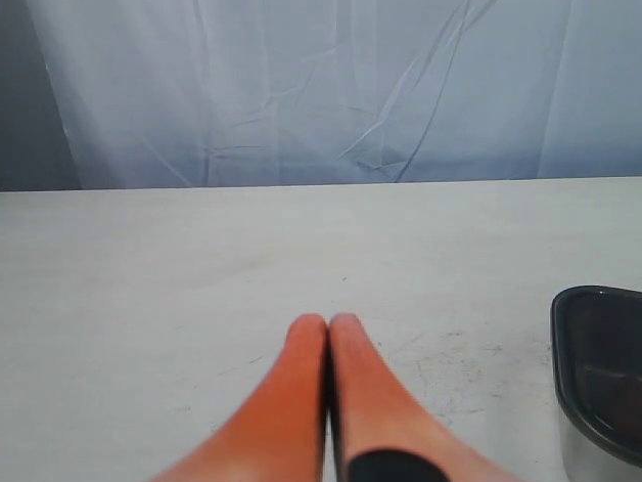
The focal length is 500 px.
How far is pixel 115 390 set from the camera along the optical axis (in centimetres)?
37.5

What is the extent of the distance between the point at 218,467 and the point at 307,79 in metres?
0.673

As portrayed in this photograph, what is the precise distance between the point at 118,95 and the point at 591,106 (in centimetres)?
67.4

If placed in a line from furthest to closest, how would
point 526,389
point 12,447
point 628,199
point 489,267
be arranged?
point 628,199 → point 489,267 → point 526,389 → point 12,447

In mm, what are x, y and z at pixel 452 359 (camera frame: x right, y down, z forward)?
(103, 93, 402)

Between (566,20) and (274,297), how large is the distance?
1.792 ft

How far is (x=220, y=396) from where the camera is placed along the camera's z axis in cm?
36.9

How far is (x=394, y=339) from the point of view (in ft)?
1.385

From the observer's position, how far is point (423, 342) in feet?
1.373

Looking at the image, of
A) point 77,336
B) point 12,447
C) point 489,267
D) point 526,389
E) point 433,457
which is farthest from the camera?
point 489,267

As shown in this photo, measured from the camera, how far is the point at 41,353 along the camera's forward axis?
0.408 m

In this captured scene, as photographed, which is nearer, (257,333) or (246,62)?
(257,333)

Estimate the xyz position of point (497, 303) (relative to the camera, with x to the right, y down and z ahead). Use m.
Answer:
(0.161, 0.057, 0.466)

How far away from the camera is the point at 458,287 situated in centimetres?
48.8

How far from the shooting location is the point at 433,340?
421 millimetres

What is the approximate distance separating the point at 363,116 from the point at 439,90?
4.39 inches

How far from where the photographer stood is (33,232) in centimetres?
58.2

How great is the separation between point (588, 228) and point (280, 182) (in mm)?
418

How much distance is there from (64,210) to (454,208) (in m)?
0.488

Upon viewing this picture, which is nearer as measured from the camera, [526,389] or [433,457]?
[433,457]

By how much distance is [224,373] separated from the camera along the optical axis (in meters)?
0.389

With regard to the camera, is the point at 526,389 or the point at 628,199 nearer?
the point at 526,389

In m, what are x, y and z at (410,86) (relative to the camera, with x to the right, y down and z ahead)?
(0.126, -0.217, 0.701)
